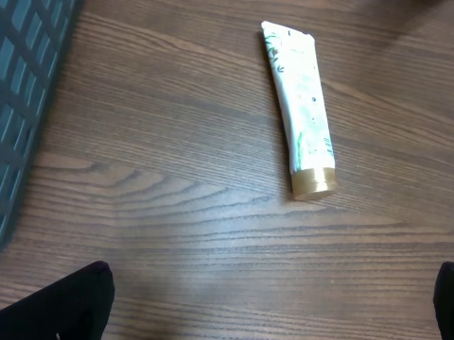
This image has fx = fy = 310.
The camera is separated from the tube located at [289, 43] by 35.7 centimetres.
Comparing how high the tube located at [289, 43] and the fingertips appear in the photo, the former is higher.
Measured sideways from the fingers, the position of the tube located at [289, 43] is 2.4 centimetres to the right.
